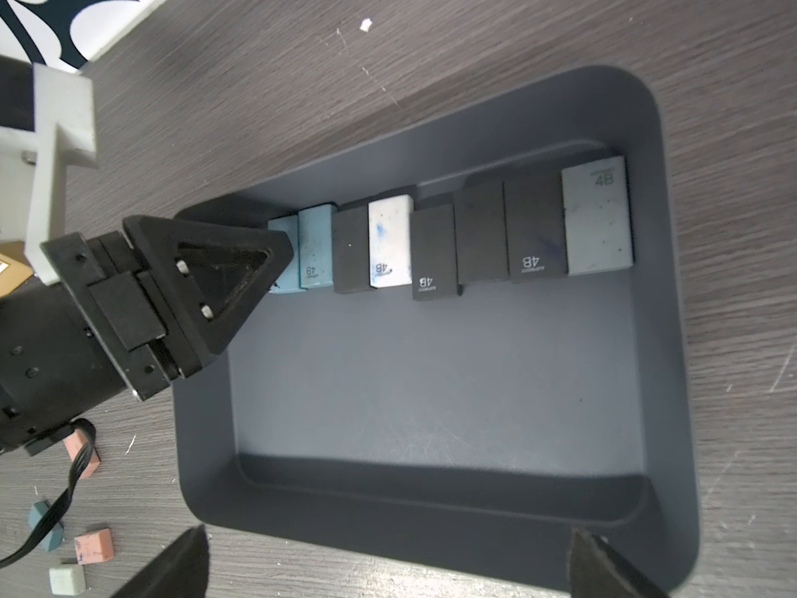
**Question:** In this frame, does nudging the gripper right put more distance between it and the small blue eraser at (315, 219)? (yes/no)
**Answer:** yes

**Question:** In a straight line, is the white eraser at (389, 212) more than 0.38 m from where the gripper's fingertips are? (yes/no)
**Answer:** no

